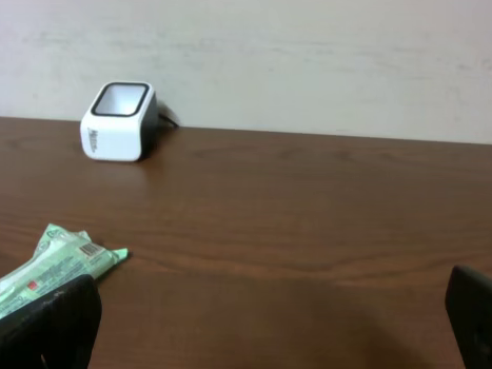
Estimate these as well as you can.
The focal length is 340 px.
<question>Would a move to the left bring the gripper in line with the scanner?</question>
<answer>Yes</answer>
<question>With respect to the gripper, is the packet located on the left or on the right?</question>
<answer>Left</answer>
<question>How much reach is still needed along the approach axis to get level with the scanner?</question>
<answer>39.0 cm</answer>
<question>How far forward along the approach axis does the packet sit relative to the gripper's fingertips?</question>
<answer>13.9 cm</answer>
